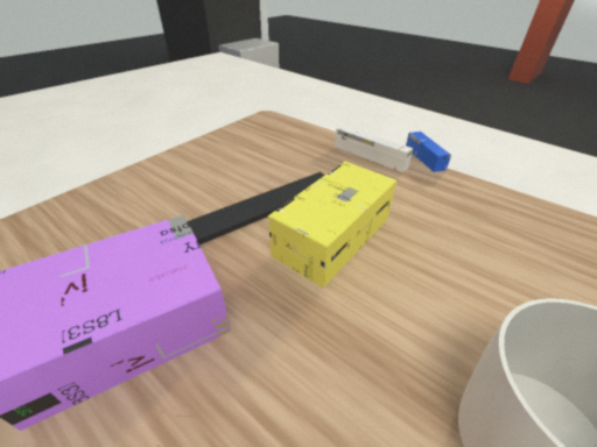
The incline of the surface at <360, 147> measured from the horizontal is 90°.
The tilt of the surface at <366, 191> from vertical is 90°.
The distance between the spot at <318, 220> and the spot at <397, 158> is 17.1 centimeters.
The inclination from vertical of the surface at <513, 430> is 2°.
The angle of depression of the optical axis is 40°.
